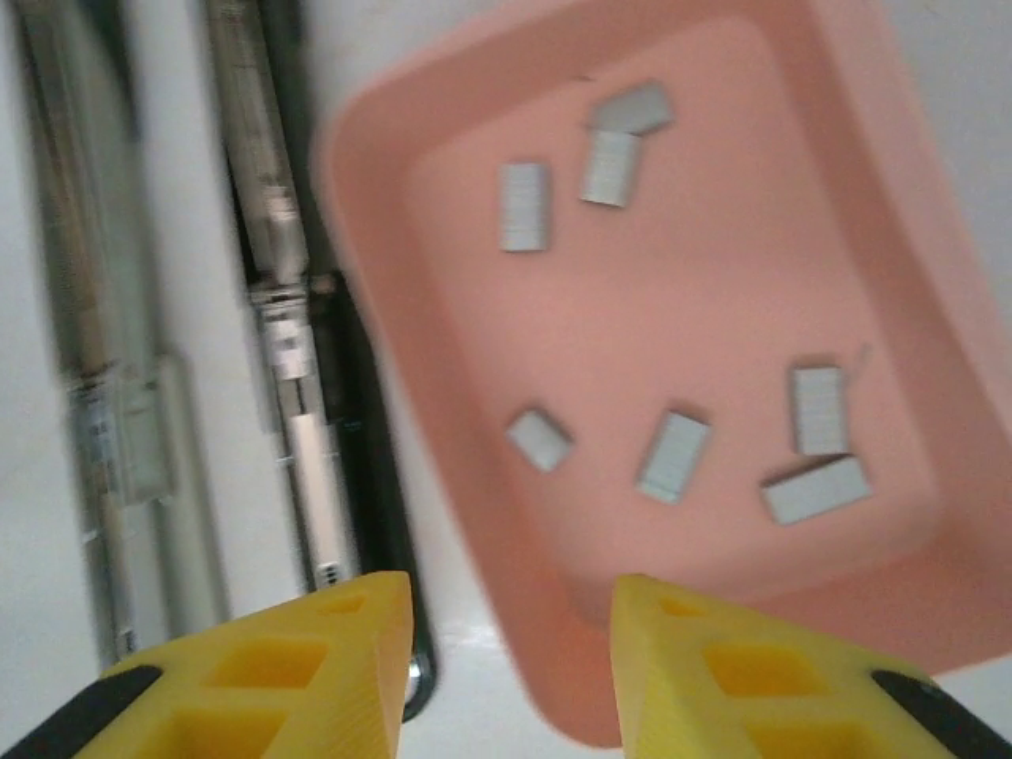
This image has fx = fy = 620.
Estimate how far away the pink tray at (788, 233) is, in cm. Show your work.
Real size ≈ 15.7 cm
Edge pixels: (432, 452), (970, 248)
Size in the image = √((970 − 432)² + (452 − 248)²) = 575 px
Depth = focal length × real size / size in the image = 620 × 15.7 / 575 = 16.9 cm
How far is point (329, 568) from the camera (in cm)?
18.4
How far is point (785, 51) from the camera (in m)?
0.173
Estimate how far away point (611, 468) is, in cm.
19.4
